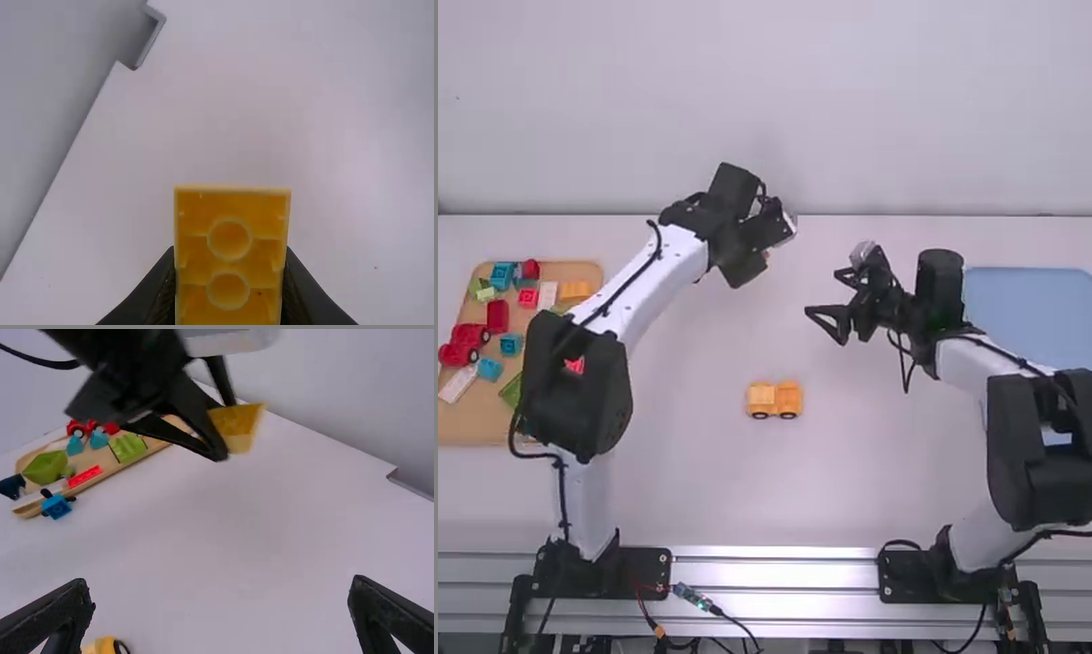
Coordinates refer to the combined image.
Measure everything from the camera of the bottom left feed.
Relative to the camera, the block @ column 239, row 425 sits at a depth of 18.5 cm.
For the TCP to aim directly at the block @ column 239, row 425, the required in-plane correction is 1.3 cm to the right and 3.6 cm up.
